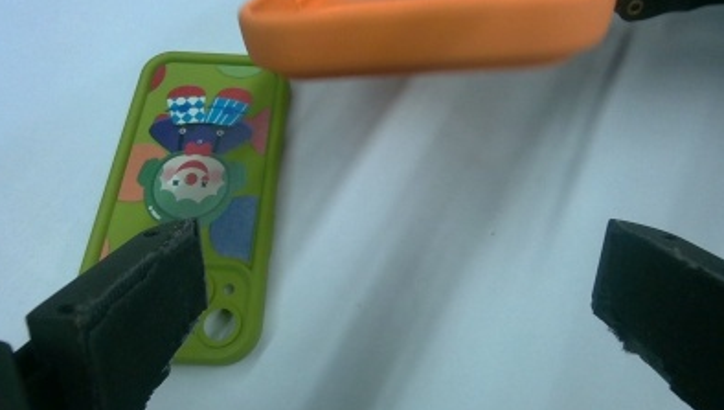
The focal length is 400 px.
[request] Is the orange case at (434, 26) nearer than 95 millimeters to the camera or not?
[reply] No
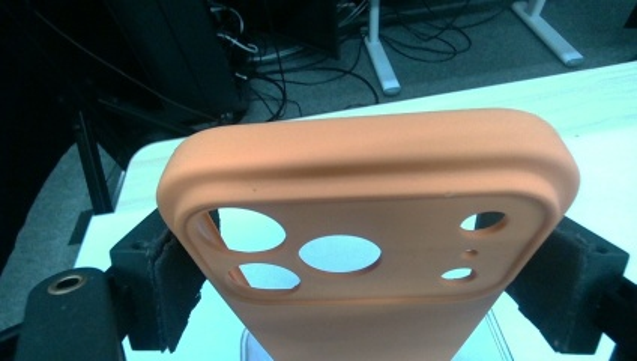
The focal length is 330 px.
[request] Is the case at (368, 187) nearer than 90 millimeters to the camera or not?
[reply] Yes
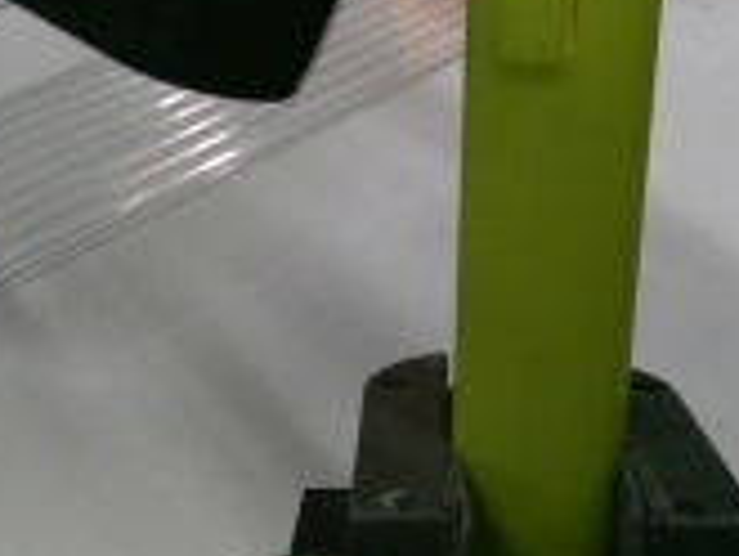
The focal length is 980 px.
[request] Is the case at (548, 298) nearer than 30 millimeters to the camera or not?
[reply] No
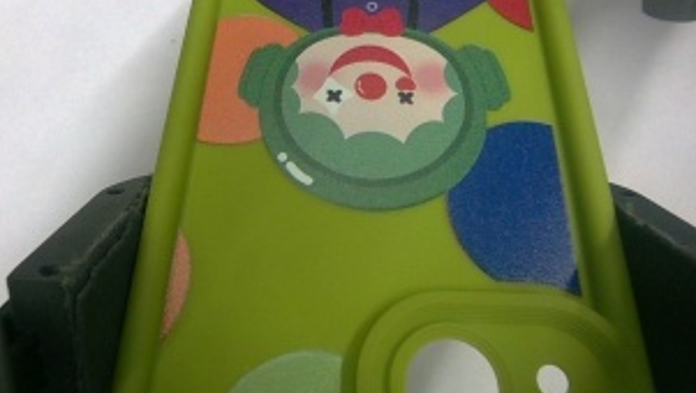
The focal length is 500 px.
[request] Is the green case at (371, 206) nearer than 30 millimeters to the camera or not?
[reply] No
